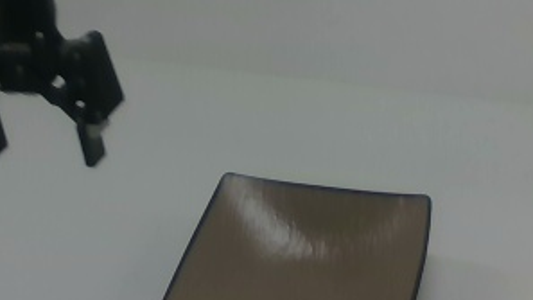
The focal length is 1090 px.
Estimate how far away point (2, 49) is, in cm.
79.6
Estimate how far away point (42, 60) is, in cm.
78.4
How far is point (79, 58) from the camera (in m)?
0.77
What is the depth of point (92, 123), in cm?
79.9
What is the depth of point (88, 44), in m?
0.77
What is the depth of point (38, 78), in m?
0.79
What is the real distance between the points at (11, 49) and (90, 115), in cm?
7.5
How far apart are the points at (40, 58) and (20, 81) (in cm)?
3.1
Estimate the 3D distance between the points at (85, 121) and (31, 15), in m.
0.09
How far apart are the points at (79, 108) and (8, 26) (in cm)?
8.3
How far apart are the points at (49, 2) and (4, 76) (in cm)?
7.1
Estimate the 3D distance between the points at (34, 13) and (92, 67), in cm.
5.5
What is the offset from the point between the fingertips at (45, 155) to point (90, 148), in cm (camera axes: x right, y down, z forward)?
3.6, -0.7, -3.7
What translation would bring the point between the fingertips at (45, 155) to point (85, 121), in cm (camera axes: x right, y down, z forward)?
3.3, -2.7, -5.5
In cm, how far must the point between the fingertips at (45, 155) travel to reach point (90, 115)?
7.1
